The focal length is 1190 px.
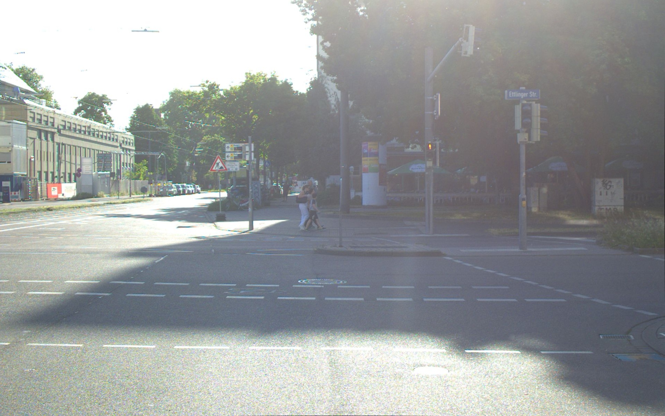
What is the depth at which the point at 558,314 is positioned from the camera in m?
14.9

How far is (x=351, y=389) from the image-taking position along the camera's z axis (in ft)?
30.2

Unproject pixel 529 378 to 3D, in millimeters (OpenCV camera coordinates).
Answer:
(1692, 1469, 10067)

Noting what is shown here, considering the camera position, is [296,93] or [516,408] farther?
[296,93]

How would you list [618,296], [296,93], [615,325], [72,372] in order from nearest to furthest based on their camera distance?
[72,372] → [615,325] → [618,296] → [296,93]

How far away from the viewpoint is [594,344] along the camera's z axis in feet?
40.4

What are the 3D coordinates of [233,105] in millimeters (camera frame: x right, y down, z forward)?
(-6184, -6230, 75812)

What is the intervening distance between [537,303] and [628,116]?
101 feet

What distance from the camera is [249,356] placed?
11.0m

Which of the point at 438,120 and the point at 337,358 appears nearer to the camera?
the point at 337,358

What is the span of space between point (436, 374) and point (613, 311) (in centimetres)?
591

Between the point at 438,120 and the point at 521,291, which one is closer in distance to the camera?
the point at 521,291

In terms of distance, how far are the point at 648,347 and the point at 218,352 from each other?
14.3 ft

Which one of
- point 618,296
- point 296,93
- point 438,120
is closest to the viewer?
point 618,296

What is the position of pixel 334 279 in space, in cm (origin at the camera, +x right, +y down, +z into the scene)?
(6, 123, 1945)

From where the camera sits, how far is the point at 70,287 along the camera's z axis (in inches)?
685

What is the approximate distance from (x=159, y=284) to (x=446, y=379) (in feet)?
30.2

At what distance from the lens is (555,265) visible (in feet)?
71.9

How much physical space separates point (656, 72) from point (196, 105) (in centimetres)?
4201

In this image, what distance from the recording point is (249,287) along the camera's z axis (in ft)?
59.2

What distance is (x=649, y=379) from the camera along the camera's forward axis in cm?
1010

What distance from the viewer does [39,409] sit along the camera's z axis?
8262 mm

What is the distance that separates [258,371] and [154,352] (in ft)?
4.84
